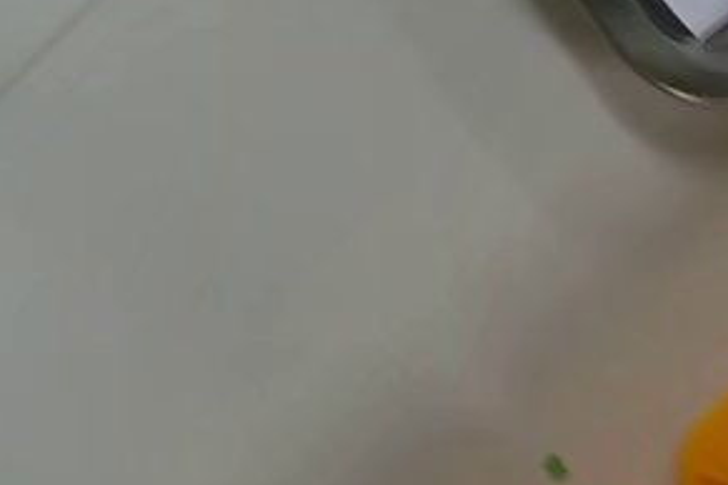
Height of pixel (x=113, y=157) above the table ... 0 in.
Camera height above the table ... 11 in.
